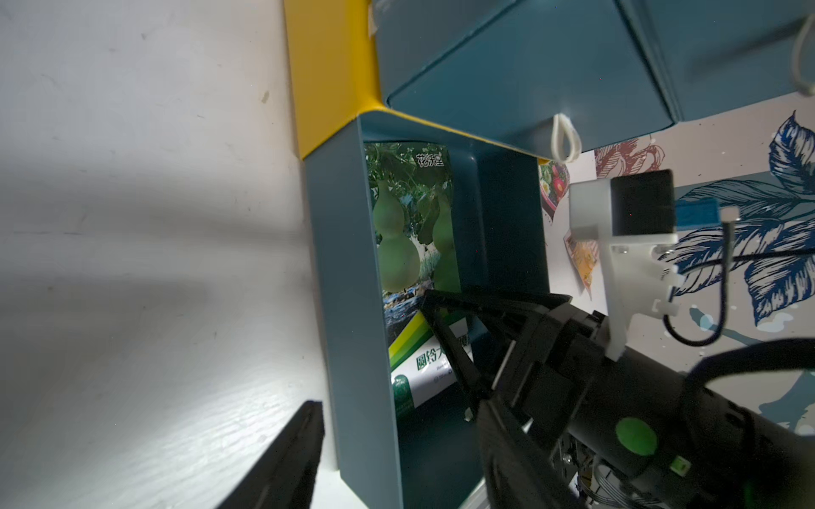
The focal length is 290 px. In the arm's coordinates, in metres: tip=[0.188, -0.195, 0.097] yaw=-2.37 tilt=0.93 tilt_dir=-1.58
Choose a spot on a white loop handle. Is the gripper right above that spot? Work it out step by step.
White loop handle: at (561, 128)
Spot straight below the gripper: (294, 364)
Gap right in the picture ≈ 0.081 m
Gap up in the picture ≈ 0.112 m
Picture right, in the arm's axes = (cos(yaw), sin(yaw)) = (cos(-2.37), sin(-2.37)) = (-0.717, -0.697)
Picture up, in the arm's axes = (-sin(yaw), cos(yaw)) = (0.697, -0.717)
Move = gap right · picture right + gap up · picture up = 0.081 · (-0.717, -0.697) + 0.112 · (0.697, -0.717) = (0.020, -0.137) m
Target = tip + move = (0.188, -0.195) + (0.020, -0.137) = (0.208, -0.332) m
Distance to move = √(0.020² + (-0.137)²) = 0.138 m
Lined up (within 0.02 m)? 0.138 ≥ 0.02, so no
